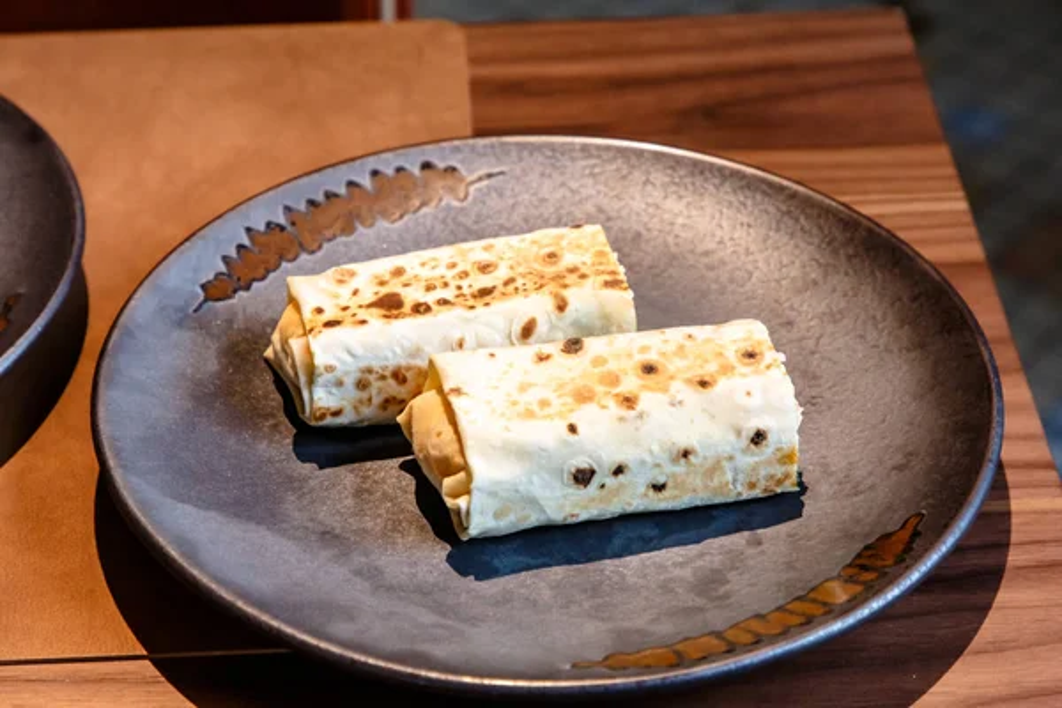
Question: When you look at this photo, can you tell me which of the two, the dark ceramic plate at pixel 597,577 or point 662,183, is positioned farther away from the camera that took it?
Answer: Point 662,183.

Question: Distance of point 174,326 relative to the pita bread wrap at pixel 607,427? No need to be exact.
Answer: 6 inches.

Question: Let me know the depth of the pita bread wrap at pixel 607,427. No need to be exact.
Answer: 22 inches.

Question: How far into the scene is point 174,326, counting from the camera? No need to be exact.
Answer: 25 inches.

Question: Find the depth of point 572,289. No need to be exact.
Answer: 24 inches.

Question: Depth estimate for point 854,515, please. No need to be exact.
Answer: 22 inches.

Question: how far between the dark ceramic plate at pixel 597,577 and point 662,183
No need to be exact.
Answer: 7 inches.

